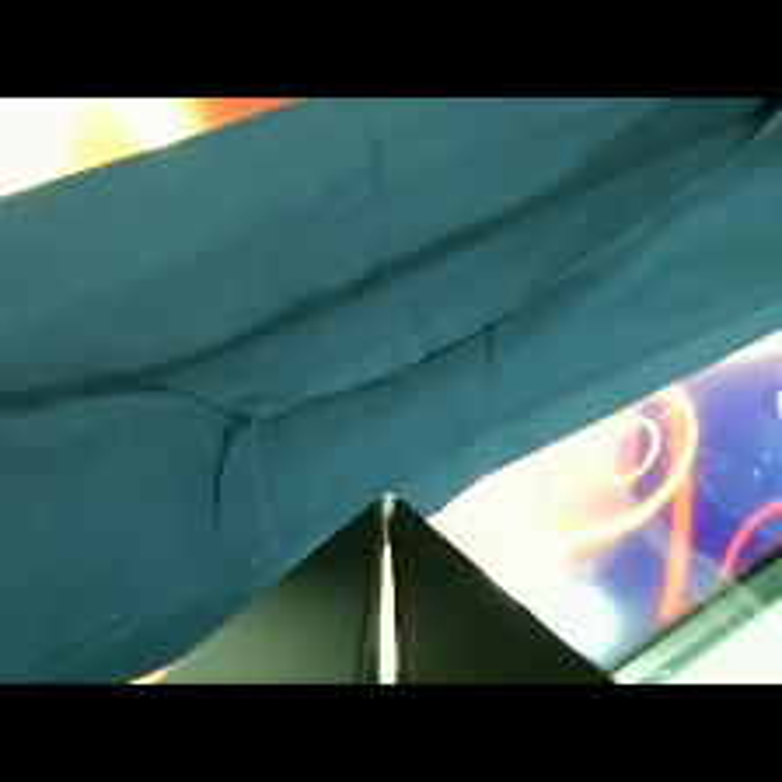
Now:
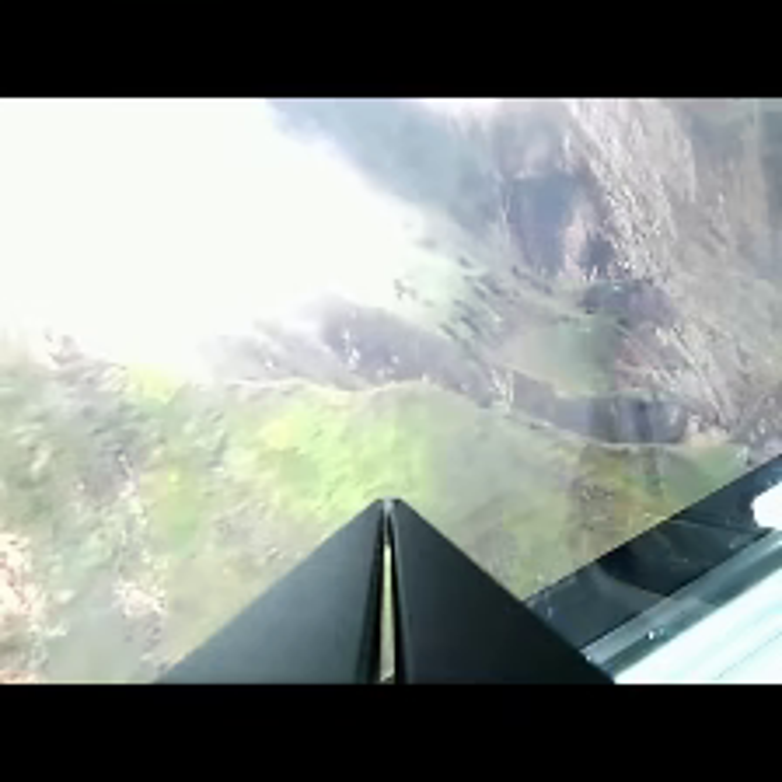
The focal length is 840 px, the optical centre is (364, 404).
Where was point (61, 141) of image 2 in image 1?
out of view
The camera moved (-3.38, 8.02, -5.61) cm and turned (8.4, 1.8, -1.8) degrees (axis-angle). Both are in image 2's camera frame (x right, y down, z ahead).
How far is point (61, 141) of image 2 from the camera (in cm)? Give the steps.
Match in image 1: out of view, so can't triangulate
Depth by eye ≈ 32.3 cm
